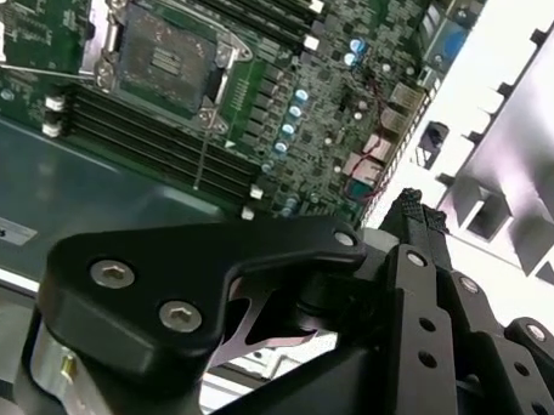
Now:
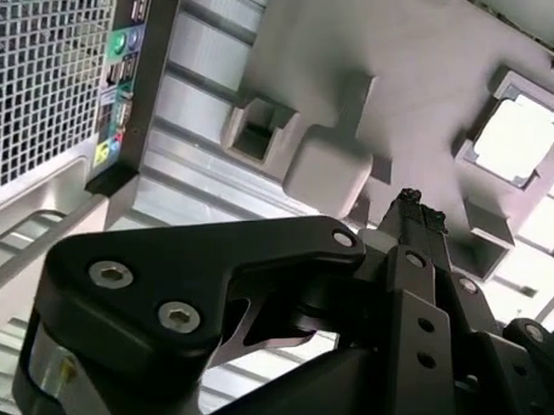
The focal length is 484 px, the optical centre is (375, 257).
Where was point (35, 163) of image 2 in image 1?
hidden
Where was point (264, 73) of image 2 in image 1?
[484, 166]
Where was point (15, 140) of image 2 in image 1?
hidden
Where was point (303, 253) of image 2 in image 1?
on the gripper
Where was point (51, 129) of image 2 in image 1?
hidden
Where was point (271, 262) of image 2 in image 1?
on the gripper
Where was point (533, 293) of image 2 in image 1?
out of view
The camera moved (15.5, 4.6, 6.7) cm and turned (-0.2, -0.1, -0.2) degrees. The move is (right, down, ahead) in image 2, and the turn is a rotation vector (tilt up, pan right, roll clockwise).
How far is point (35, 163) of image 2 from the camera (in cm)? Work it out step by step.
Match in image 1: hidden, so can't triangulate
Depth ≈ 23.0 cm
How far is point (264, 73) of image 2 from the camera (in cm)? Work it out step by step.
Match in image 1: (484, 166)
Lens distortion: small
Without the rotation = (484, 166) rotated by (0.2, 0.1, 0.2) degrees = (485, 165)
Disparity in x = 485 − 264 = 221 px
Pixels from centre = 485 − 375 = 110 px
Depth = (focal length × move right − pixels from centre × move ahead) ÷ disparity = (484 × 15.5 − 110 × 6.7) ÷ 221 = (7502 − 737) ÷ 221 = 6765 ÷ 221 = 30.6 cm
